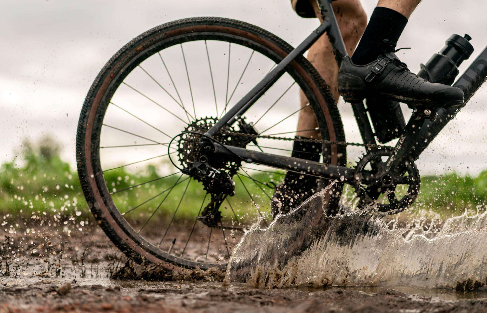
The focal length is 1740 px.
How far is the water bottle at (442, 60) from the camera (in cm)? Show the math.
Opposite edges: (465, 34), (434, 82)
True size ≈ 13.6 cm
Size in pixels = √((465 - 434)² + (82 - 34)²) = 57 px
Depth = focal length × true size / size in pixels = 1740 × 13.6 / 57 = 415.2 cm
